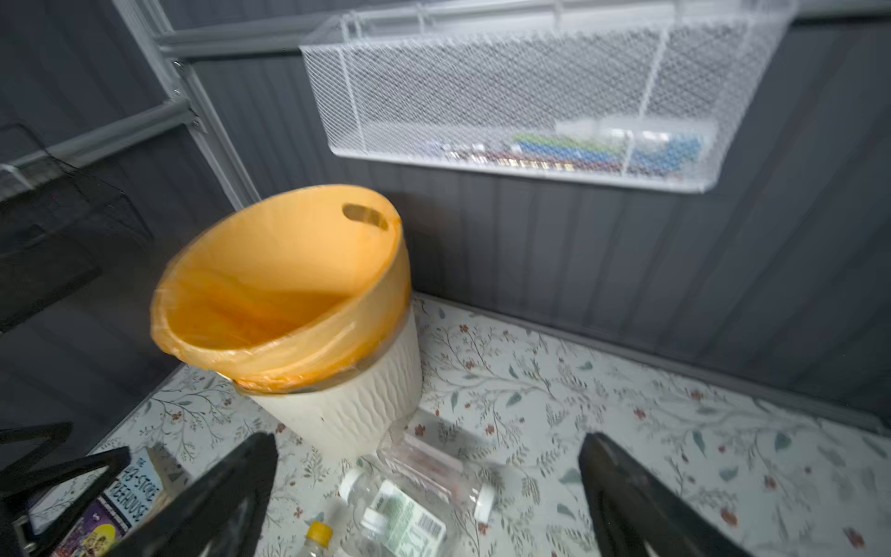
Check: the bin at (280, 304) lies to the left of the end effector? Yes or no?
Yes

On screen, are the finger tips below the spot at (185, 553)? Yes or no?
No

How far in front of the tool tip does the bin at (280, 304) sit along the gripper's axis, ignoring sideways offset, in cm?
Approximately 33.1 cm

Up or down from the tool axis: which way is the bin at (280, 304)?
Down

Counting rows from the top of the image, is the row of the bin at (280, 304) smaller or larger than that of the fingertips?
Smaller

